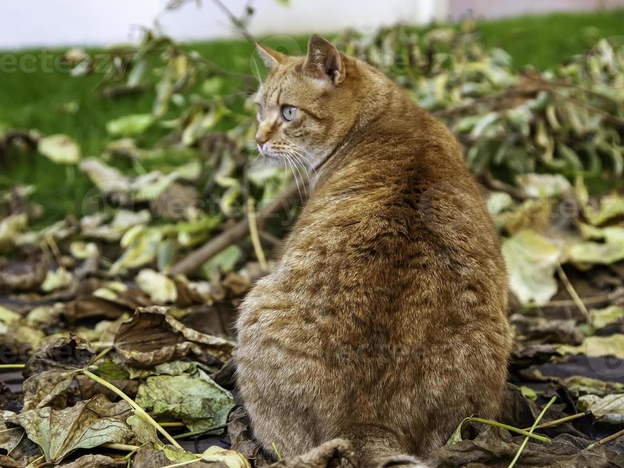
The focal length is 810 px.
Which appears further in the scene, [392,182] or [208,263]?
[208,263]

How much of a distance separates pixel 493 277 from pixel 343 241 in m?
0.48

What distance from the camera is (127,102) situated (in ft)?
22.8

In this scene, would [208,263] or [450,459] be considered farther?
[208,263]

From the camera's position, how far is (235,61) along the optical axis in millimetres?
7619

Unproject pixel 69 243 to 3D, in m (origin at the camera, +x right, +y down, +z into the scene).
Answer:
(-1.47, 0.06, 5.01)

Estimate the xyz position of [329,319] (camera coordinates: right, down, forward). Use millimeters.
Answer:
(48, 238, 2255)

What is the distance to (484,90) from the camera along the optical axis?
5.48 m

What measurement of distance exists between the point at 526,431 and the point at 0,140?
476cm

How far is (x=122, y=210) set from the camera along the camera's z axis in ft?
17.0

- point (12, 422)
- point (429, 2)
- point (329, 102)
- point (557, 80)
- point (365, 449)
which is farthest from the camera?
point (429, 2)

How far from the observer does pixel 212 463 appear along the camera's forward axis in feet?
7.07

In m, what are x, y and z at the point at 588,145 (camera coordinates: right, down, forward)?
(1.79, -0.57, 5.13)

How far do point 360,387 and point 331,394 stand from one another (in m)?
0.08

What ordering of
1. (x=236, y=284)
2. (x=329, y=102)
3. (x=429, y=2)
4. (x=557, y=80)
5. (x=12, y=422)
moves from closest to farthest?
(x=12, y=422)
(x=329, y=102)
(x=236, y=284)
(x=557, y=80)
(x=429, y=2)

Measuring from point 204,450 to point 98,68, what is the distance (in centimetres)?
293

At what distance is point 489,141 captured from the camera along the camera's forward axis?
484 cm

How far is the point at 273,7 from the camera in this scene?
12.0 meters

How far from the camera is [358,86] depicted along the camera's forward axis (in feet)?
10.4

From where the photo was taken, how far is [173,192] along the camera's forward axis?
5.15 m

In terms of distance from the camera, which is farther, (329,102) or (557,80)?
(557,80)

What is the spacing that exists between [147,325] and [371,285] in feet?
3.38

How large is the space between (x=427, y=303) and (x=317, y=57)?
122cm
